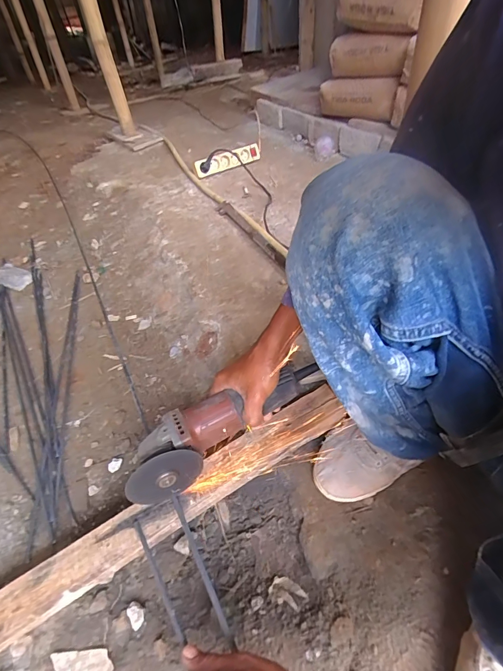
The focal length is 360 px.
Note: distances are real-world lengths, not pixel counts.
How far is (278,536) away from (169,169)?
1321mm

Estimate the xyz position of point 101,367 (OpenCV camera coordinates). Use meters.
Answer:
(-0.340, 0.072, 0.826)

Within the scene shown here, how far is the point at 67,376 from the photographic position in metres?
0.809

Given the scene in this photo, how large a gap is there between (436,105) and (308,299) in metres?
0.169

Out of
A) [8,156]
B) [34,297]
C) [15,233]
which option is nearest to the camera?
[34,297]

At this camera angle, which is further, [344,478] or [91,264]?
[91,264]

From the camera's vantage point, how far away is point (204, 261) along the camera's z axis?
36.44 inches

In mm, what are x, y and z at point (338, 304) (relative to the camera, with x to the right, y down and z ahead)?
(64, -23, 268)

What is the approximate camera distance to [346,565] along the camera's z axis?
18.77 inches

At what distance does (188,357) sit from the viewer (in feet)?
2.604

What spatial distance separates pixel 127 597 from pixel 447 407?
0.493 meters

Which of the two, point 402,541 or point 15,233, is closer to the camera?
point 402,541

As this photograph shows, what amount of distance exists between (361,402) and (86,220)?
1210 mm

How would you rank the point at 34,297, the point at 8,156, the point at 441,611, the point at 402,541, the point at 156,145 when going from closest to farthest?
1. the point at 441,611
2. the point at 402,541
3. the point at 34,297
4. the point at 156,145
5. the point at 8,156

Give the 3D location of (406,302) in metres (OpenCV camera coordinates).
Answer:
(0.104, -0.022, 0.244)

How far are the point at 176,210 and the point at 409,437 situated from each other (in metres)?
0.951

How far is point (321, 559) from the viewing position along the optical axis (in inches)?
19.07

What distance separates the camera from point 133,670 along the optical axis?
44.8 cm

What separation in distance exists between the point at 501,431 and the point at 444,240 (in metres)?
0.210

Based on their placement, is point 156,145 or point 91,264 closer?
point 91,264

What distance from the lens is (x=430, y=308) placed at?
251 millimetres

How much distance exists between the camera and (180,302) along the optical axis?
876 mm

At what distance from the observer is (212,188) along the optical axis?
126.0 centimetres
